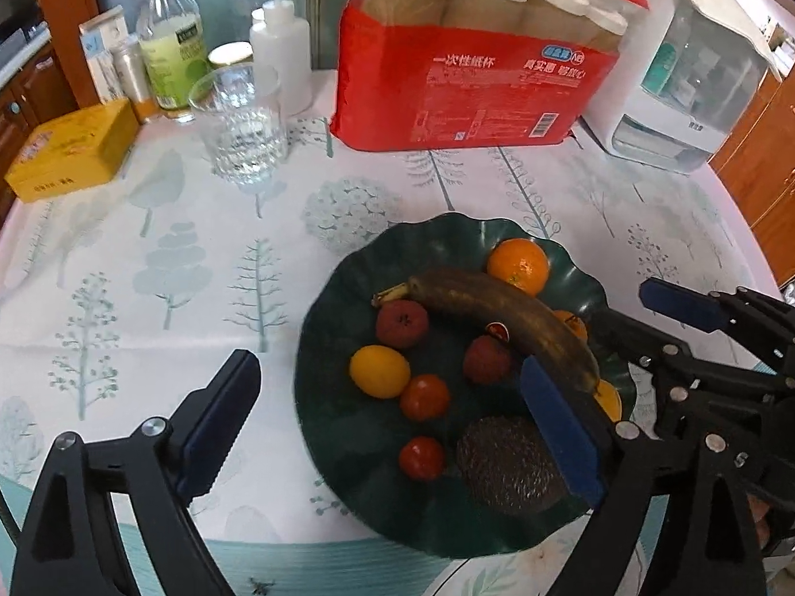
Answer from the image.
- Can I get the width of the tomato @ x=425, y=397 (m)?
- 0.030 metres
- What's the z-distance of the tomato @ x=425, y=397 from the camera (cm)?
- 19.3 centimetres
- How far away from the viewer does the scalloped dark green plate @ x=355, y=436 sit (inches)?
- 7.5 inches
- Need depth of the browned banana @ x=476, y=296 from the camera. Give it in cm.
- 21.9 centimetres
